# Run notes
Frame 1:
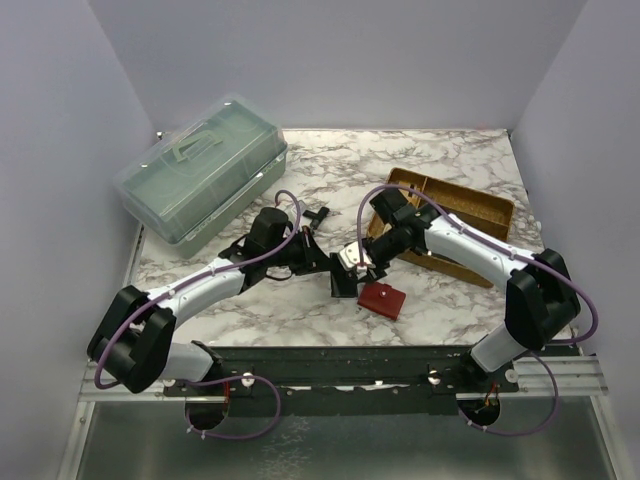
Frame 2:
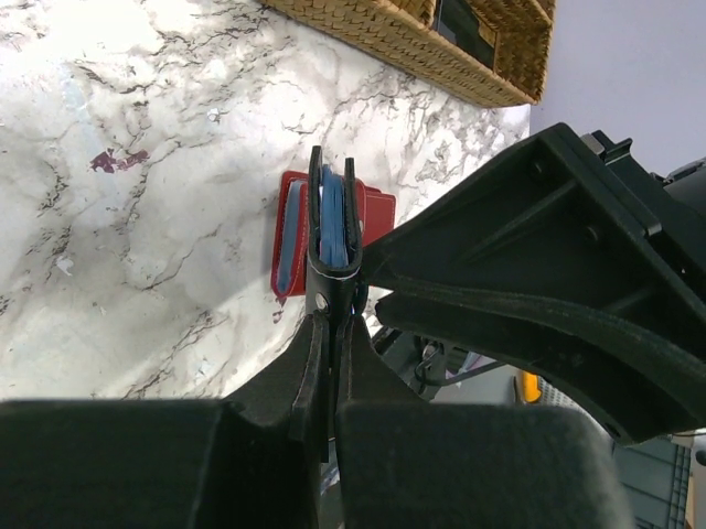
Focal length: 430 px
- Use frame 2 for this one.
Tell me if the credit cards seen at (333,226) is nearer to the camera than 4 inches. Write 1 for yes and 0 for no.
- 0
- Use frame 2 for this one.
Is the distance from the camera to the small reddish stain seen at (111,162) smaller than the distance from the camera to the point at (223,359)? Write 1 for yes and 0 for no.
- 1
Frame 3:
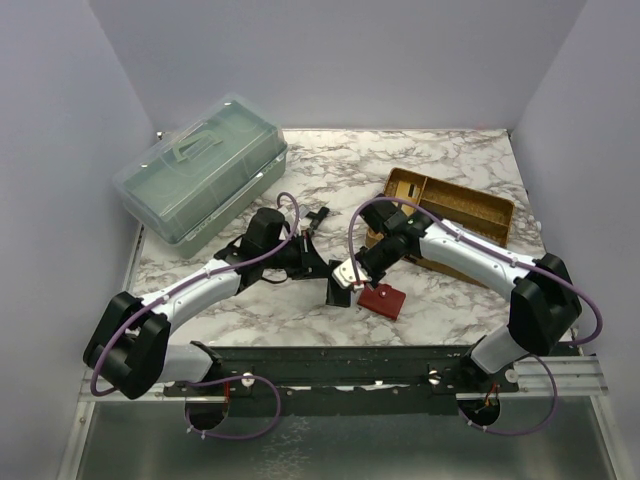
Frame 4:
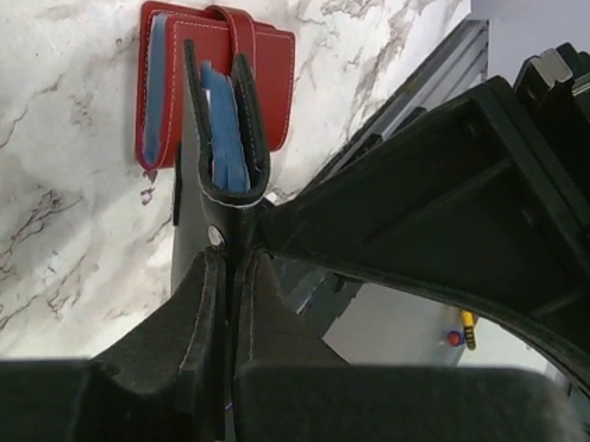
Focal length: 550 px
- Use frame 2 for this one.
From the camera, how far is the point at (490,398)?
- The depth of the point at (490,398) is 28.6 inches.
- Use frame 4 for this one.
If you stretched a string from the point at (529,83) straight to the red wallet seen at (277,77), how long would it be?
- In the real scene, the point at (529,83) and the red wallet seen at (277,77) are separated by 7.4 inches, point to point.
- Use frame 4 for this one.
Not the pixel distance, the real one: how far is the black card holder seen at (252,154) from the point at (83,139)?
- Taking depth into account, the black card holder seen at (252,154) and the point at (83,139) are 5.4 inches apart.
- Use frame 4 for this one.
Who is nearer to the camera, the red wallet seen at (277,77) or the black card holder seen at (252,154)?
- Of the two, the red wallet seen at (277,77) and the black card holder seen at (252,154), the one nearest the camera is the black card holder.
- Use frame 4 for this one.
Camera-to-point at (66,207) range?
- The scene depth at the point at (66,207) is 9.3 inches.
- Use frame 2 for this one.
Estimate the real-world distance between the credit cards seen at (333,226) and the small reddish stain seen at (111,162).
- Measured point to point, the credit cards seen at (333,226) and the small reddish stain seen at (111,162) are 4.7 inches apart.
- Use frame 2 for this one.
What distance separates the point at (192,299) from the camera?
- The camera's distance to the point at (192,299) comes out to 9.2 inches.
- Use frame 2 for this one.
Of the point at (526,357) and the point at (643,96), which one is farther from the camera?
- Looking at the point at (643,96) and the point at (526,357), the one further back is the point at (643,96).
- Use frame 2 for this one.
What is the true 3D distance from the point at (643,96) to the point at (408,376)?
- The distance of the point at (643,96) from the point at (408,376) is about 18.9 inches.
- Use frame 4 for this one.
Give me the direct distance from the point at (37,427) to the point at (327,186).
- Going straight from the point at (37,427) to the point at (327,186) covers 5.9 inches.
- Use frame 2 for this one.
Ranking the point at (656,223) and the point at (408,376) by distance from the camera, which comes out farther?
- When the point at (656,223) and the point at (408,376) are compared by camera distance, the farther is the point at (408,376).
